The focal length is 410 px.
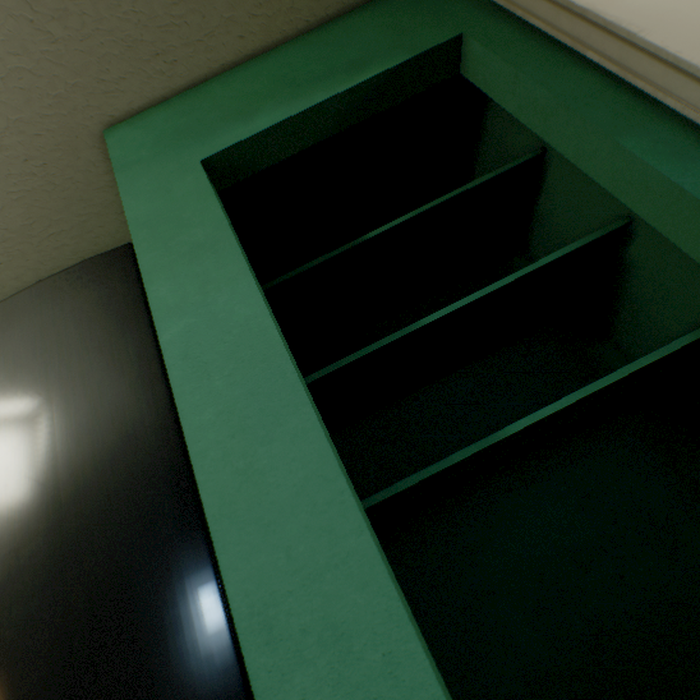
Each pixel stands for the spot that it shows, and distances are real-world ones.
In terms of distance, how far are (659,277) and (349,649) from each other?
127 centimetres

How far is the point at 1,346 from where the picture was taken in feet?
3.62

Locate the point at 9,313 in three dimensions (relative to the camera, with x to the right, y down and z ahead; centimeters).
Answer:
(-101, -11, 116)

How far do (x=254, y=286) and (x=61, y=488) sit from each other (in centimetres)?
63

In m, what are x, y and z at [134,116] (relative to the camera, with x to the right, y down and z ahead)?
(-0.76, -0.81, 1.41)

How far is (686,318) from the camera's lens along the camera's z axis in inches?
47.8

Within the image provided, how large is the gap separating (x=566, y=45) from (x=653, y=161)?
0.45 meters

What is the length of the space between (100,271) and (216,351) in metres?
0.58

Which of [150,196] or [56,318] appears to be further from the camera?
[150,196]

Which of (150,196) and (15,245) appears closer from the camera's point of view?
(150,196)

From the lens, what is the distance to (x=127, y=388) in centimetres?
98

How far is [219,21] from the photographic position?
1321 millimetres

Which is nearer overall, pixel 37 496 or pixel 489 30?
pixel 37 496

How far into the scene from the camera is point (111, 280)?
1161 millimetres

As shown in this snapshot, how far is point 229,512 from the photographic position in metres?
0.73

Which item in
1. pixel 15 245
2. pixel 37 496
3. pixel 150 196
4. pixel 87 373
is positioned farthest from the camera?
pixel 15 245

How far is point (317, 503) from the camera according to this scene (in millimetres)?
717

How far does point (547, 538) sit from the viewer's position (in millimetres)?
1285

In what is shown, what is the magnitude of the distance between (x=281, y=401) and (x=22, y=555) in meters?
0.64

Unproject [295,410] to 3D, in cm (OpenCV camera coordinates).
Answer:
(-11, 12, 81)

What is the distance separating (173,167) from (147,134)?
23 cm

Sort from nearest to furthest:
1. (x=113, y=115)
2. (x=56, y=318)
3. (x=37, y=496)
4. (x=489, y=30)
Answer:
(x=37, y=496)
(x=56, y=318)
(x=489, y=30)
(x=113, y=115)

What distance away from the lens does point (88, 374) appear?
101 cm
